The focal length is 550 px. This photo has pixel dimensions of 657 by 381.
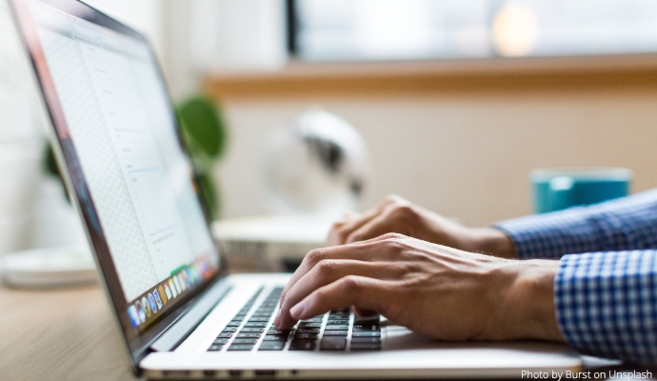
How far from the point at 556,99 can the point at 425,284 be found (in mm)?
1181

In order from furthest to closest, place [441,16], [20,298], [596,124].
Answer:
[441,16]
[596,124]
[20,298]

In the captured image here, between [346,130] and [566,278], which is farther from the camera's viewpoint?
[346,130]

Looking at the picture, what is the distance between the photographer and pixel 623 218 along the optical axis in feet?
2.39

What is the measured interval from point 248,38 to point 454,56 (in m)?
0.60

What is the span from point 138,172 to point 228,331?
0.18 m

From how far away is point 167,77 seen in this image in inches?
63.0

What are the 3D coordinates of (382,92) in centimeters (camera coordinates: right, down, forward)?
(15, -27, 151)

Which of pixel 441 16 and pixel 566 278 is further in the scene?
pixel 441 16

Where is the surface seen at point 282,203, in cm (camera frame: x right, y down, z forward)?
(-10, 3, 116)

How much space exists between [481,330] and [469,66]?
117 cm

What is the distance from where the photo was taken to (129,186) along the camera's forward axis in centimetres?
48

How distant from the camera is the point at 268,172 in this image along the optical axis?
117 cm

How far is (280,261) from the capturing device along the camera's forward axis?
86cm

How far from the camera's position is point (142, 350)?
38 cm

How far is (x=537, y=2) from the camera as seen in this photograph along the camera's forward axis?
1.67 m

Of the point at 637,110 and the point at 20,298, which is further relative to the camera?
the point at 637,110

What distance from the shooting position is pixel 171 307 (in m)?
0.49

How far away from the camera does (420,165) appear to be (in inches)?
59.3

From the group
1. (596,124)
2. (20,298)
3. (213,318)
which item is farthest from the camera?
(596,124)

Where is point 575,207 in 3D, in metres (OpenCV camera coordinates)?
(0.39, 0.03, 0.87)

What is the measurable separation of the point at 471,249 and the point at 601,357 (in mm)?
279

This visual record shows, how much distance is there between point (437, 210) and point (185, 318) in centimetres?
111
